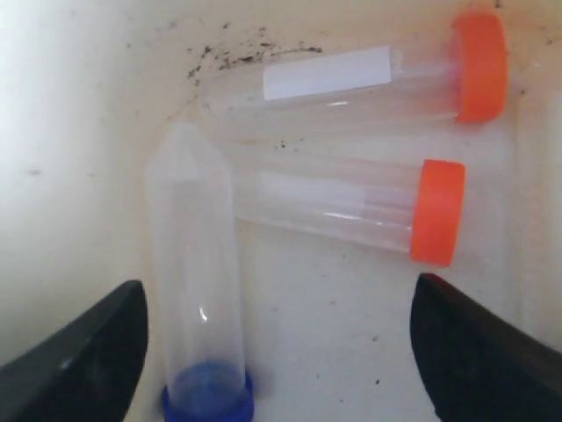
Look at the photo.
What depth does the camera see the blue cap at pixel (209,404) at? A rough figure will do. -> ~16 centimetres
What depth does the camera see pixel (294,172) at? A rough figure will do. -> ~18 centimetres
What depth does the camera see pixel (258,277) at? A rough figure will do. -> ~18 centimetres
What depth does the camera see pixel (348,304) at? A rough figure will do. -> ~17 centimetres
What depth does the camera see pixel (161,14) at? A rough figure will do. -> ~14 centimetres
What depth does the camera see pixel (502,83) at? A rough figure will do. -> ~14 centimetres
